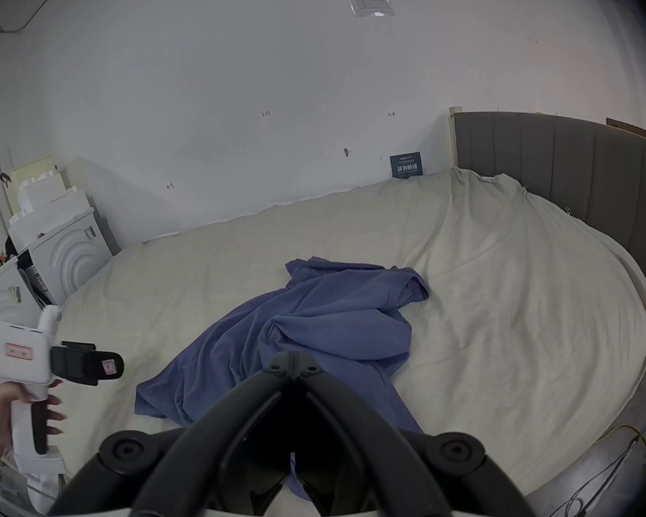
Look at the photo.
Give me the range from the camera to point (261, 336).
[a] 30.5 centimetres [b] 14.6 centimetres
a
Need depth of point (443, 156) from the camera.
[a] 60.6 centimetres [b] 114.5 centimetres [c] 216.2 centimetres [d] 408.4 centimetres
b
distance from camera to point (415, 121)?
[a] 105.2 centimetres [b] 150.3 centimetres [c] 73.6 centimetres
a
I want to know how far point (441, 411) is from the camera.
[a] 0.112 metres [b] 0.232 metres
b
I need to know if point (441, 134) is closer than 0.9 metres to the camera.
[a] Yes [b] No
b
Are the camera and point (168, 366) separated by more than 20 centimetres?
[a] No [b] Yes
b
